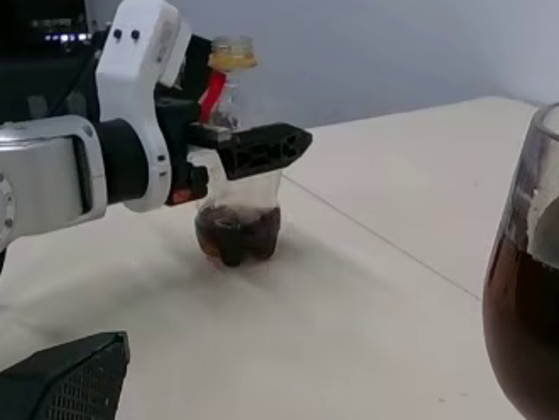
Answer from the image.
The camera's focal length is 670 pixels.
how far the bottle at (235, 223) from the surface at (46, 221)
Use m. Approximately 0.13 m
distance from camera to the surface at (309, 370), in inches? Approximately 14 in
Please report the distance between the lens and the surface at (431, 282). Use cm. Approximately 45 cm
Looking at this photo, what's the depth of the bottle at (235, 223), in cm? Approximately 45 cm
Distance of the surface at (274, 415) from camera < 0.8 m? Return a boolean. True
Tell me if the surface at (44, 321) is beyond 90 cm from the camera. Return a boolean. False
